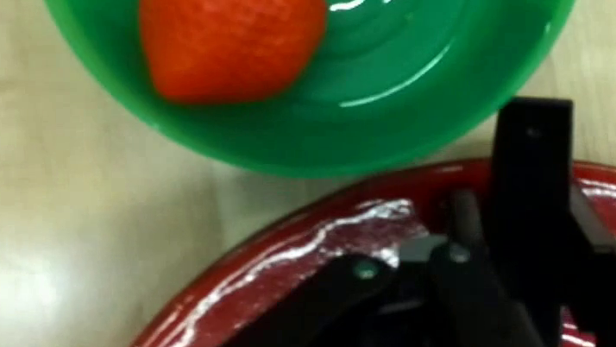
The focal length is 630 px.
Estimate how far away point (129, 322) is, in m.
0.195
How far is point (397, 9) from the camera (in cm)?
18.4
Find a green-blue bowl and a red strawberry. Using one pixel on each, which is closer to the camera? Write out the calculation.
Green-blue bowl: pixel (452, 61), depth: about 18.1 cm
Red strawberry: pixel (233, 4), depth: about 13.7 cm
Comparison: 13.7 < 18.1
Closer: red strawberry
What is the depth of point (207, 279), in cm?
17.8
